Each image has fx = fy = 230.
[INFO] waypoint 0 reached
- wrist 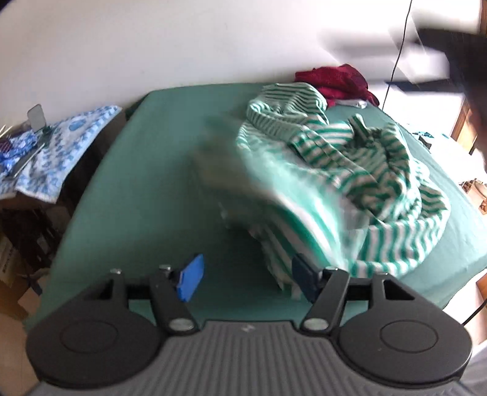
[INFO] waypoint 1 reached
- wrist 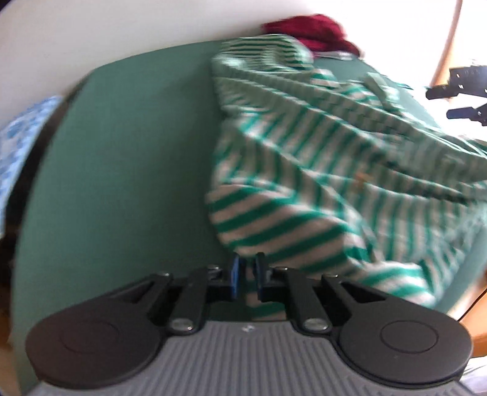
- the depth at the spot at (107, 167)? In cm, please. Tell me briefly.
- Roughly 23.3cm.
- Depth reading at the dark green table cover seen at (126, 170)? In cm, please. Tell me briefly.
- Depth: 23.0cm.
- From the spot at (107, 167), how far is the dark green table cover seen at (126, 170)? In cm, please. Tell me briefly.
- Just about 3.0cm.
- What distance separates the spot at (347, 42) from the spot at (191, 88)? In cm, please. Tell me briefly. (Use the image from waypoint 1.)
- About 45.8cm, straight-line.
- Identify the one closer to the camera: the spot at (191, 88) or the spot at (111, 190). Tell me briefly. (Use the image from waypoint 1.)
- I'd say the spot at (111, 190).
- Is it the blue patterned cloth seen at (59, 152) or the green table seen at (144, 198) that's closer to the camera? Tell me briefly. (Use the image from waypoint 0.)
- The green table, by the look of it.
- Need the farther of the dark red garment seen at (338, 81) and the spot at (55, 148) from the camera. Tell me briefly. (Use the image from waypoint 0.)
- The dark red garment seen at (338, 81) is deeper.
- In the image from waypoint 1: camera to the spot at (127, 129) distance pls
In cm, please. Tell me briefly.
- Roughly 27.8cm.
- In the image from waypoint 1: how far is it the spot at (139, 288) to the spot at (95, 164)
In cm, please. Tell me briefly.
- Around 22.4cm.
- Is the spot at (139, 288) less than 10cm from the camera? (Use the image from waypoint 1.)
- yes
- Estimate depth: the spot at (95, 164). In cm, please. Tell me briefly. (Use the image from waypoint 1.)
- The depth is 23.7cm.
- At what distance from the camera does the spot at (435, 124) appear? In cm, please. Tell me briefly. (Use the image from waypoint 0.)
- About 90.3cm.
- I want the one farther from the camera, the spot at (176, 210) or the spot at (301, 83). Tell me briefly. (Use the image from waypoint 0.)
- That would be the spot at (301, 83).
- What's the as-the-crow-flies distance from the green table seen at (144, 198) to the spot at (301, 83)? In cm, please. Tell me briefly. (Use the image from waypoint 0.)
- roughly 51.1cm
